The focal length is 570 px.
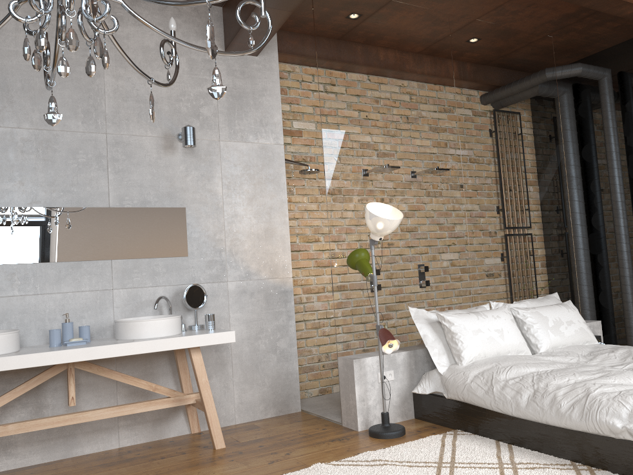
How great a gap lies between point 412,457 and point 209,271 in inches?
80.6

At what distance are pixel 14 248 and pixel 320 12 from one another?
2.79 meters

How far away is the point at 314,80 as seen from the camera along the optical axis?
18.3 feet

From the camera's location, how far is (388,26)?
474cm

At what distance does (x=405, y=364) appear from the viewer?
4249mm

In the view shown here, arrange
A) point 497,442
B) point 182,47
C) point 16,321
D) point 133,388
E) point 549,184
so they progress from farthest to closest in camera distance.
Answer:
point 549,184 > point 182,47 > point 133,388 > point 16,321 > point 497,442

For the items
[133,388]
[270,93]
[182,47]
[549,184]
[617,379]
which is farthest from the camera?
[549,184]

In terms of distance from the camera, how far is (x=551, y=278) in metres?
5.45

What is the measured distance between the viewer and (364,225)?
14.5ft

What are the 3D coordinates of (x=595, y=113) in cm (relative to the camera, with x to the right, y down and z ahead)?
(312, -139, 638)

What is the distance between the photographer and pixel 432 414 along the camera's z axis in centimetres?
407

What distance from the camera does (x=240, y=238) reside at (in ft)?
15.1

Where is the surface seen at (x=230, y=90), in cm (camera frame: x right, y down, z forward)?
(-70, -120, 467)

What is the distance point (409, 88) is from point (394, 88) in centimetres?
16

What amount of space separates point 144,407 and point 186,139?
191cm

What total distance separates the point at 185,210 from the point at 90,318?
1.04m

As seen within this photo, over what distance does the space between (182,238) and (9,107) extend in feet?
4.78

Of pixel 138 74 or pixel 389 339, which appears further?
pixel 138 74

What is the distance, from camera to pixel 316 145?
553 cm

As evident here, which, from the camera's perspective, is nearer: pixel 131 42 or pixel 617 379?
pixel 617 379

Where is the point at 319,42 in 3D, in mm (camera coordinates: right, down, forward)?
(22, -1501, 4383)

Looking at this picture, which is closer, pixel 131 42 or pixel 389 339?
pixel 389 339

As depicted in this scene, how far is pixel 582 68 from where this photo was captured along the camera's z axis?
5.80 metres
